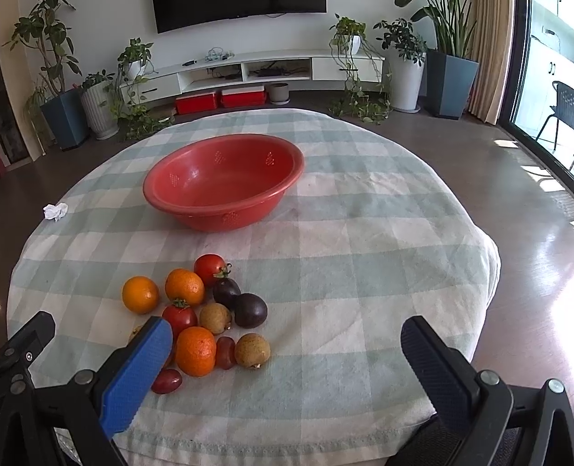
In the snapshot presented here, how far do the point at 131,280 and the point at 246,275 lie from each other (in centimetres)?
11.5

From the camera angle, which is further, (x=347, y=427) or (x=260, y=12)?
(x=260, y=12)

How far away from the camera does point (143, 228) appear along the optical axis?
1.107 feet

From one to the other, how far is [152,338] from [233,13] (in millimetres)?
2339

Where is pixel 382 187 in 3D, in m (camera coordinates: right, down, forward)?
(0.136, -0.065, 0.378)

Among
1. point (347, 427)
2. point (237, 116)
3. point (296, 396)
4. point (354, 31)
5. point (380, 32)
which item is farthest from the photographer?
point (380, 32)

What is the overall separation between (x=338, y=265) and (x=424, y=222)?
0.448 feet

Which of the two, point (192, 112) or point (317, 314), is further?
point (192, 112)

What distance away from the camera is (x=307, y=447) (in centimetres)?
15.3

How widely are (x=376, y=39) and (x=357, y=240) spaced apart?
232.2 centimetres

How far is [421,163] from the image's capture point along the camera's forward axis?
1.425 feet

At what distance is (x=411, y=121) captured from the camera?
1.89 meters

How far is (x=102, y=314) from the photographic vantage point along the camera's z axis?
23.9 cm

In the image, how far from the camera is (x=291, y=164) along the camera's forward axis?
0.34m

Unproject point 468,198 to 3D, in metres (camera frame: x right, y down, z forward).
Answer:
(0.948, -0.186, 1.226)

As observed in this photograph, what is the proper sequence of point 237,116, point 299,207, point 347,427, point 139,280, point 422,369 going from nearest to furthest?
point 422,369, point 347,427, point 139,280, point 299,207, point 237,116

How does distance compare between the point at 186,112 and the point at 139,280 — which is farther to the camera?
the point at 186,112

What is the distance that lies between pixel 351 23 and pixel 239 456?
7.109 ft

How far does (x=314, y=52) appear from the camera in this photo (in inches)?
71.78

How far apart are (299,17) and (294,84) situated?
2.007ft

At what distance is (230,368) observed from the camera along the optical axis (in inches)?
7.99

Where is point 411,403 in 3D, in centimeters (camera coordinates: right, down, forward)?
(9.7, 13.1, 17.0)

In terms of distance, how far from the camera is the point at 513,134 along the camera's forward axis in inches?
74.03
